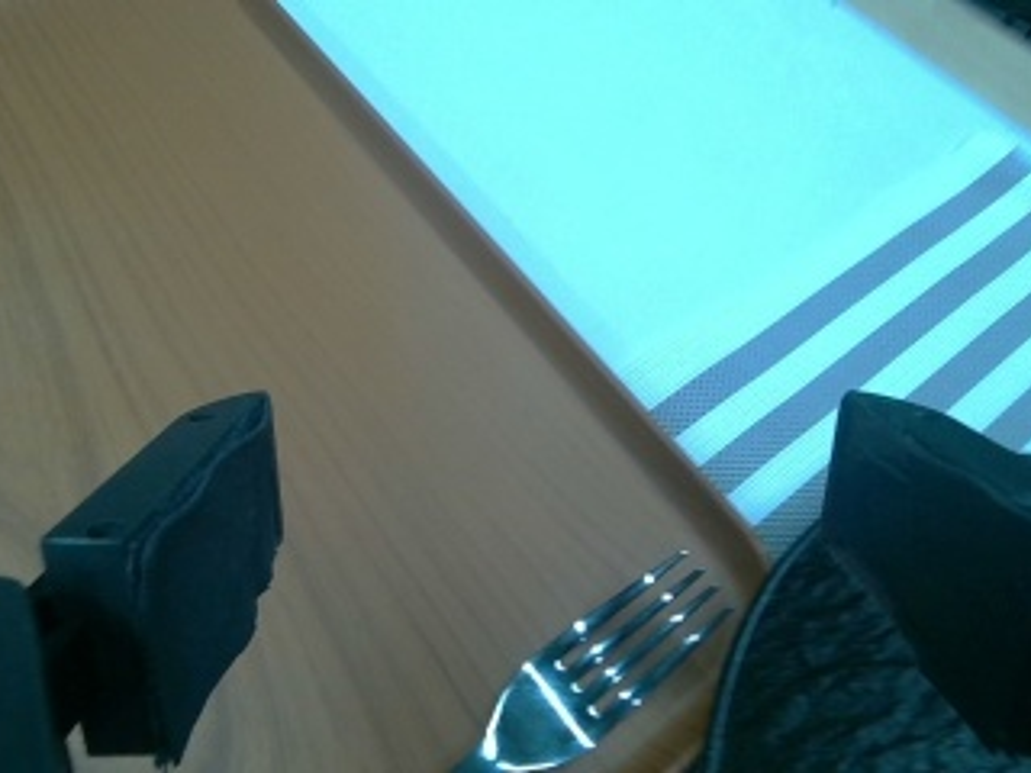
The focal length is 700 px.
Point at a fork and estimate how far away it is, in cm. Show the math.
Position in the image: (571, 694)
Edge pixels: (552, 642), (619, 716)
Apparent size = sqrt((619 - 552)^2 + (716 - 642)^2) = 100 px
Real size: about 2.4 cm
Depth = focal length * real size / apparent size = 700 * 2.4 / 100 = 16.8 cm
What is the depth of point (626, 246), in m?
0.25
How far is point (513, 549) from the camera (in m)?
0.19
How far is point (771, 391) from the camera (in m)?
0.22
